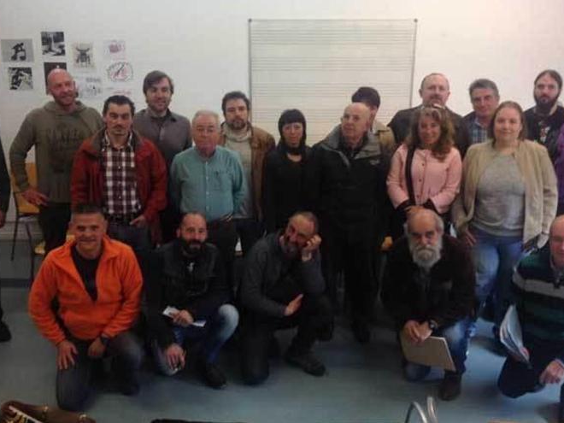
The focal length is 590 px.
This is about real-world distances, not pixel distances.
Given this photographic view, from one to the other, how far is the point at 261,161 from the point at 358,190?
64 cm

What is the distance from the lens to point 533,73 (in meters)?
4.92

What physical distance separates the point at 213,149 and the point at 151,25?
2089 millimetres

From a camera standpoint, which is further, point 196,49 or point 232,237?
point 196,49

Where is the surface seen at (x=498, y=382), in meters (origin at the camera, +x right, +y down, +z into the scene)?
(1.07, 0.84, 2.92)

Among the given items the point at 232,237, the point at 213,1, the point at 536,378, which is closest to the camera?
the point at 536,378

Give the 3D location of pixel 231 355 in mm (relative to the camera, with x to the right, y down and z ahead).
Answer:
(-285, 804, 3275)

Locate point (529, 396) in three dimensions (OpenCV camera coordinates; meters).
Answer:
(1.21, 0.91, 2.91)

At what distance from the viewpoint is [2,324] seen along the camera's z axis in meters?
3.42

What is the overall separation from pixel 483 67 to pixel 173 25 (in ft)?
8.46

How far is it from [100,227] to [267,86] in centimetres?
257

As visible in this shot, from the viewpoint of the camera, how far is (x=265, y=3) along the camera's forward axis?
475 centimetres

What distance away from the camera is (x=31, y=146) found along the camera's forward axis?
11.0ft

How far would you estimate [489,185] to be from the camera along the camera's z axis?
305 centimetres

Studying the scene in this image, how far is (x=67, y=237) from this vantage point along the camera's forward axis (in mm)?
3583

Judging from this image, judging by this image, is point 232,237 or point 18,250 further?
point 18,250

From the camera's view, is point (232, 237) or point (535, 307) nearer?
point (535, 307)

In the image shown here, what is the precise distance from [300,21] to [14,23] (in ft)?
7.73

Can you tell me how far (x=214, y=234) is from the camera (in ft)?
10.6

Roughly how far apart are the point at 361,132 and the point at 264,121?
1.93 meters

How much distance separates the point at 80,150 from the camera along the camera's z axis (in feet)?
10.0

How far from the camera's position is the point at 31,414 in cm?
213

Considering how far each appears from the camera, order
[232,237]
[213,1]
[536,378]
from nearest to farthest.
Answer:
[536,378] → [232,237] → [213,1]
